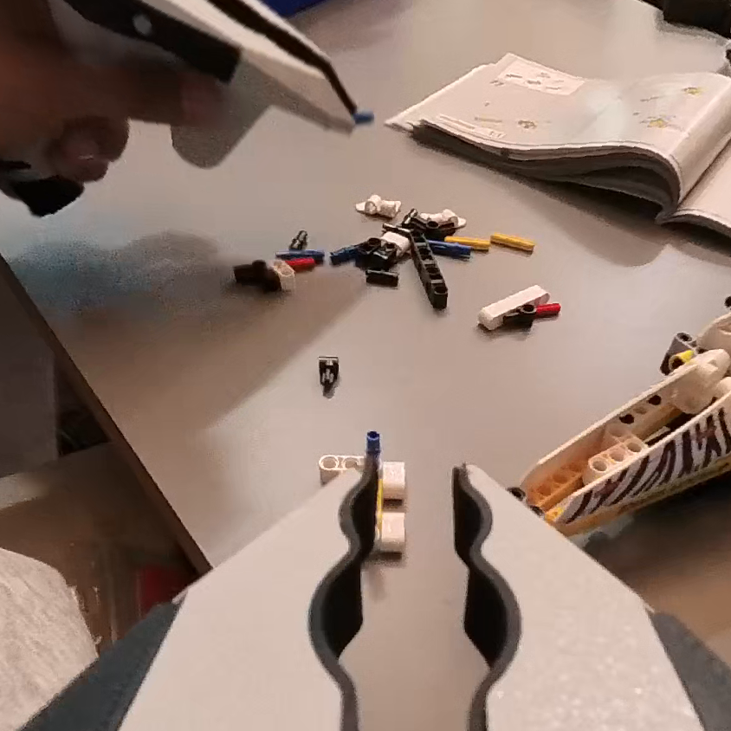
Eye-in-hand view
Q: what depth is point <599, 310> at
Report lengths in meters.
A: 0.346 m.
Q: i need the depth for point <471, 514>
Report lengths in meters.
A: 0.118 m.
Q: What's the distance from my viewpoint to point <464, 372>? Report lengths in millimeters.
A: 310 mm.
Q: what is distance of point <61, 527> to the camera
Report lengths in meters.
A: 0.316 m.
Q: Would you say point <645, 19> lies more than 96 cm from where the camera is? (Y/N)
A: N.
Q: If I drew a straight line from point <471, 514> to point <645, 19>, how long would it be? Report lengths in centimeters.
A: 65.8 cm.
